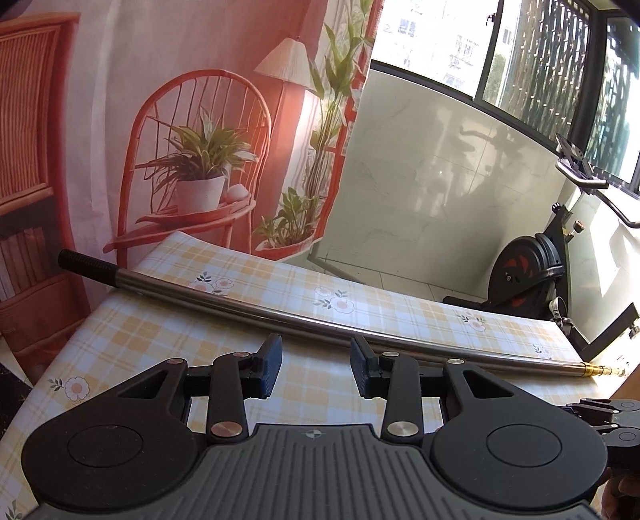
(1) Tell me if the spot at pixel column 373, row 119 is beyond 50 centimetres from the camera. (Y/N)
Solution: Y
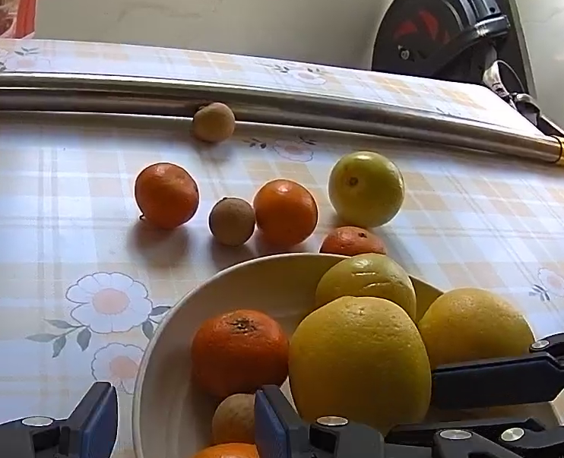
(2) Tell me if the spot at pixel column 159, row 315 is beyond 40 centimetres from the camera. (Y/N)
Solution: N
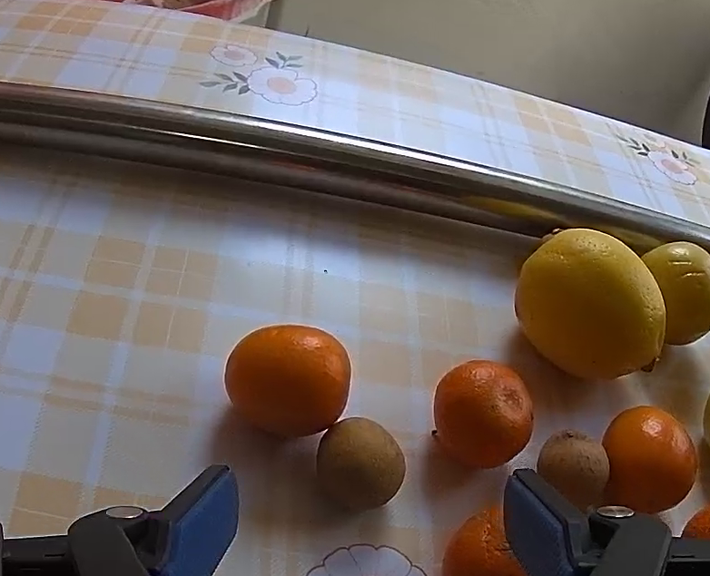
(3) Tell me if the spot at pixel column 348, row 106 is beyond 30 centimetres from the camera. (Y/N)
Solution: Y
